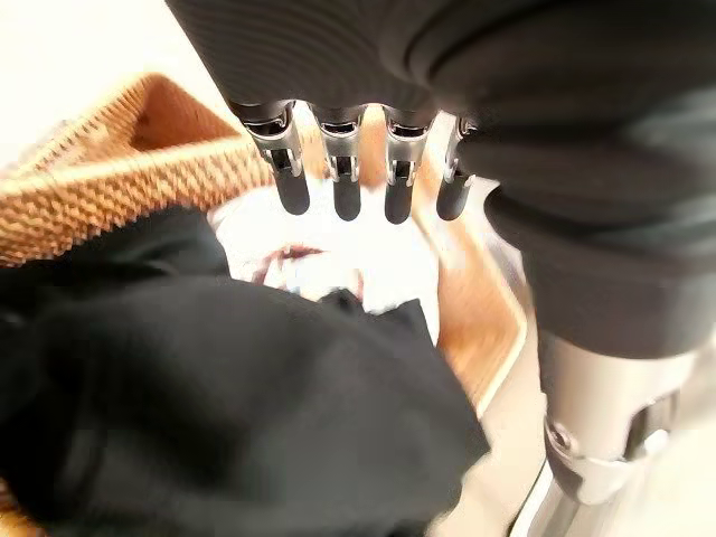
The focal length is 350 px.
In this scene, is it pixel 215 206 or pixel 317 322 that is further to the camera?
pixel 215 206

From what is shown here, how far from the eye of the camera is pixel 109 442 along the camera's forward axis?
0.471ft

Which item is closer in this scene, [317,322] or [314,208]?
[317,322]

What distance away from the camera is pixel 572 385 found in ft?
0.257

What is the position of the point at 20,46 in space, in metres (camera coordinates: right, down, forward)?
(-0.359, -0.252, 0.351)

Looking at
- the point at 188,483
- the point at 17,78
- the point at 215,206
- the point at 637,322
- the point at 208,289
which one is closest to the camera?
the point at 637,322

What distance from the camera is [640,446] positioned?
81mm

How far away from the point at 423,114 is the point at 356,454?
0.516 ft

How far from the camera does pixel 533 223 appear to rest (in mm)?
61

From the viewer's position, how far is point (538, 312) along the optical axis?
0.073m

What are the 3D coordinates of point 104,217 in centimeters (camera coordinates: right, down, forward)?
(-15.0, -4.0, 20.0)

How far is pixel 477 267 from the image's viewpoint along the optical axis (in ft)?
1.202

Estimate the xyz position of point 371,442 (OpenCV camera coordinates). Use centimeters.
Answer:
(0.3, 8.2, 18.5)

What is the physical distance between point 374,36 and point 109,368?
0.164m

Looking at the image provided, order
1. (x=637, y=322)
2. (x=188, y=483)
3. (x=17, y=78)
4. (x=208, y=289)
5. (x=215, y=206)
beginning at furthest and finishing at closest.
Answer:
(x=17, y=78) > (x=215, y=206) > (x=208, y=289) > (x=188, y=483) > (x=637, y=322)

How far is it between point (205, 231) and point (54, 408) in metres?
0.129

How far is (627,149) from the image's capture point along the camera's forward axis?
4.4 centimetres

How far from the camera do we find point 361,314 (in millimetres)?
252

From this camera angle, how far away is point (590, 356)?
2.77 inches

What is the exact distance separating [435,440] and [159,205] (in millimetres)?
226

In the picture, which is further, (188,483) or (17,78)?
(17,78)

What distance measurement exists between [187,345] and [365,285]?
5.67 inches

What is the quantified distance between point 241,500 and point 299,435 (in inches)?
1.34
